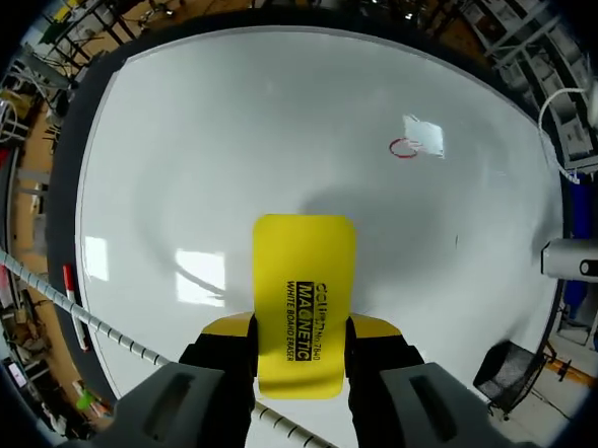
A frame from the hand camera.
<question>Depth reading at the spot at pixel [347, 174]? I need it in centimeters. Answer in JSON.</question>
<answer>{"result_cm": 17.2}</answer>
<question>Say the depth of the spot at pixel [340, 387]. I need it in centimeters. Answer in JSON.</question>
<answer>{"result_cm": 8.8}</answer>
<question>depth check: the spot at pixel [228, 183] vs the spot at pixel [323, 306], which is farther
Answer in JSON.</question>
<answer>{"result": "spot at pixel [228, 183]"}</answer>
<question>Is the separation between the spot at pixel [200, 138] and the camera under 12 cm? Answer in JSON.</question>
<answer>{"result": false}</answer>
